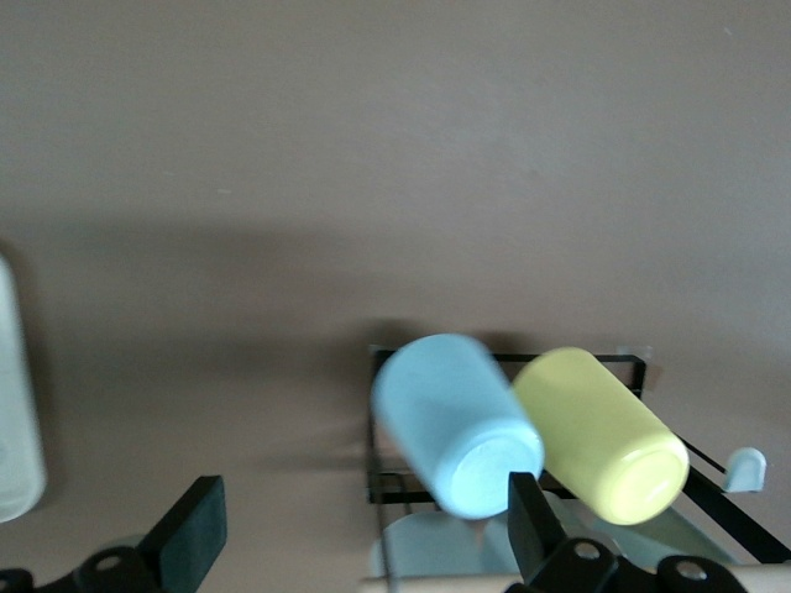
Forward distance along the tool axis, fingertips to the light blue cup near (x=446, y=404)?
3.6 inches
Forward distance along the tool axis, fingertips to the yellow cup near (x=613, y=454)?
4.0 inches
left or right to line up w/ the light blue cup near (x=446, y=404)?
Right
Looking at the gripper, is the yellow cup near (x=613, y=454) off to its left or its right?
Right
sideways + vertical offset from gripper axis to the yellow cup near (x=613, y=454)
Right 5.1 inches; down 1.3 inches
